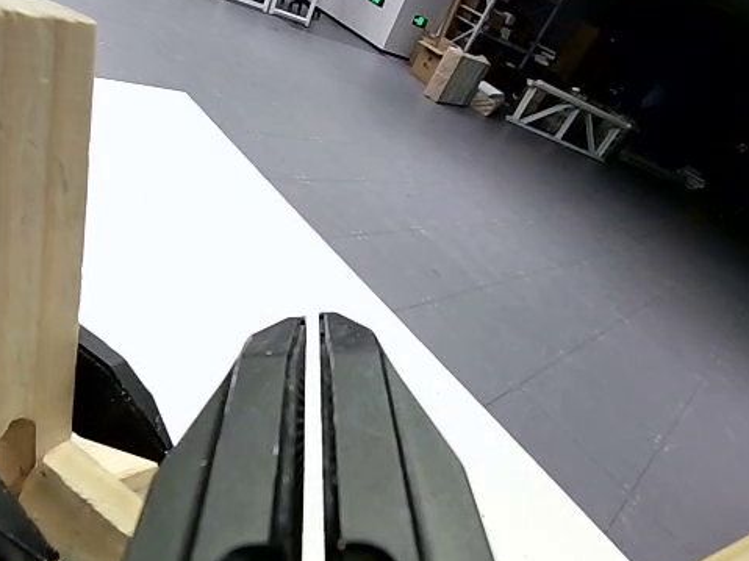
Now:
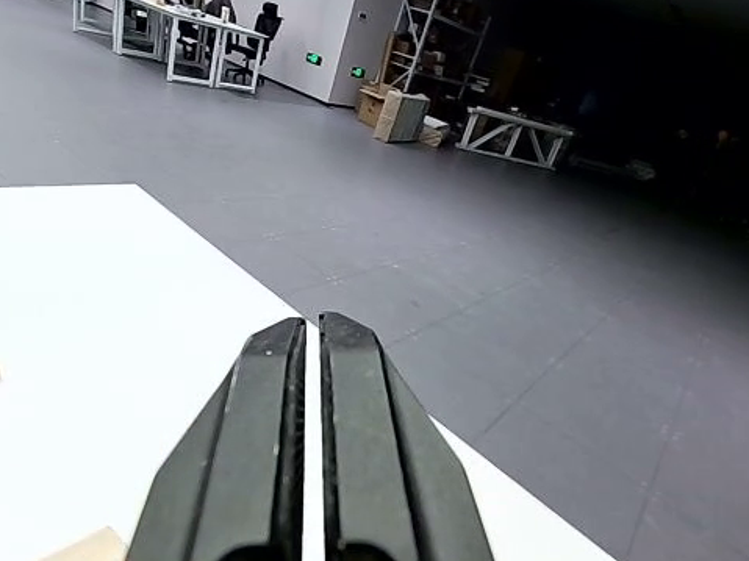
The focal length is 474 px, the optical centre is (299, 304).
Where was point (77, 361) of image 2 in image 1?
[111, 259]
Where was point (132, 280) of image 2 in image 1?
[171, 189]
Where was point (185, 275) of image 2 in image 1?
[225, 195]
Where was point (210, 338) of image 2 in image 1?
[244, 261]
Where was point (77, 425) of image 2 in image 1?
[106, 321]
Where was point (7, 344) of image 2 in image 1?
hidden
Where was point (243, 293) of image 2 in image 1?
[281, 223]
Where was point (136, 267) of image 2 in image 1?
[177, 178]
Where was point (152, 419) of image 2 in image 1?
[181, 329]
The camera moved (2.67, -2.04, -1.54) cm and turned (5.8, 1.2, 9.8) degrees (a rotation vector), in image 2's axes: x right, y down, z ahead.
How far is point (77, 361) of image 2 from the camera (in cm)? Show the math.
Match in image 1: (111, 259)
Lens distortion: small
Without the rotation = (111, 259) rotated by (-5.8, -1.2, -9.8) degrees = (99, 340)
Parallax in x = 99 − 77 = 22 px
Pixels from centre = 99 − 299 = -200 px
Depth = (focal length × move right − pixels from centre × move ahead) ÷ parallax = (474 × 2.67 − (-200) × (-1.54)) ÷ 22 = (1265.58 − 308) ÷ 22 = 957.58 ÷ 22 = 43.5 cm
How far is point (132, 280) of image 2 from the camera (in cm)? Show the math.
Match in image 1: (171, 189)
Lens distortion: small
Without the rotation = (171, 189) rotated by (-5.8, -1.2, -9.8) degrees = (149, 262)
Parallax in y = 262 − 280 = -18 px
Pixels from centre = 262 − 304 = -42 px
Depth = (focal length × move down − pixels from centre × move ahead) ÷ parallax = (474 × (-2.04) − (-42) × (-1.54)) ÷ (-18) = (-966.96 − 64.68) ÷ (-18) = -1031.64 ÷ (-18) = 57.3 cm
